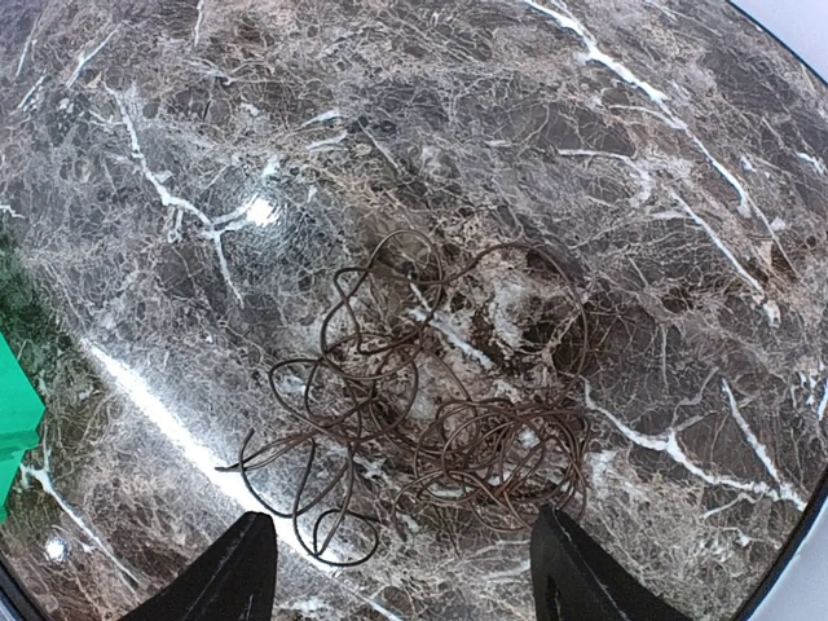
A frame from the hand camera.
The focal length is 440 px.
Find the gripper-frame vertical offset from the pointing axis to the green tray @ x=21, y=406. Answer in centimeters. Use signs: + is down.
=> 6.0
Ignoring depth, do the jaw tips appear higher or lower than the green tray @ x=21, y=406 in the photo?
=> lower
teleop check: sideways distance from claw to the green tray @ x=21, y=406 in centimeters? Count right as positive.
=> -24.9
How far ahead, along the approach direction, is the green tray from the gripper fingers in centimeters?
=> 10.1
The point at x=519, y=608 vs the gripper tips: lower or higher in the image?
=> lower
